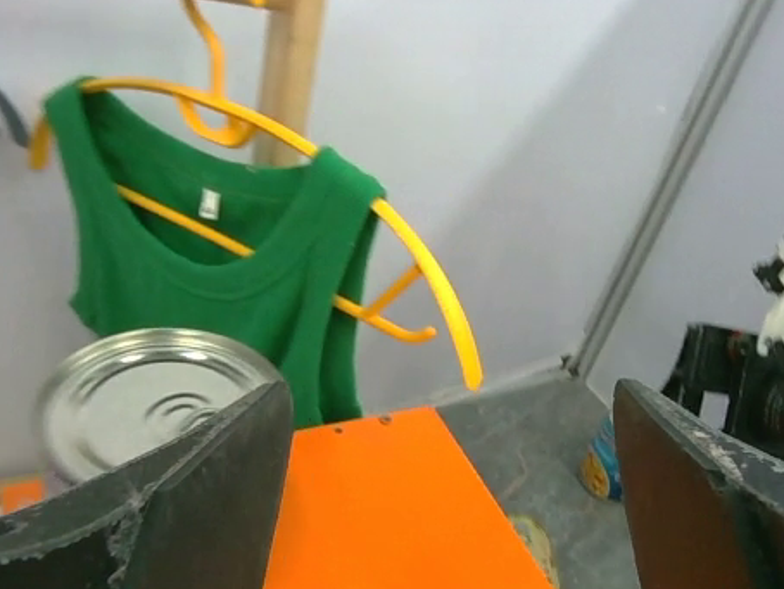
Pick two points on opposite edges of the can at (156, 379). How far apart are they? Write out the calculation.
True size ≈ 7.9 cm
Edges: (39, 438), (234, 340)
Size in the image = √((234 - 39)² + (438 - 340)²) = 218 px
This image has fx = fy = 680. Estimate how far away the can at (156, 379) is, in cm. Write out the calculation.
Distance from the camera = focal length · true size / size in the image = 680 · 7.9 / 218 = 24.6 cm
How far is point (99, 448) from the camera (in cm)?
21.9
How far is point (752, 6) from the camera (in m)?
0.825
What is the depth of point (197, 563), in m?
0.096
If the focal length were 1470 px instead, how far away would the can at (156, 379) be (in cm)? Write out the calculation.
Distance from the camera = focal length · true size / size in the image = 1470 · 7.9 / 218 = 53.3 cm
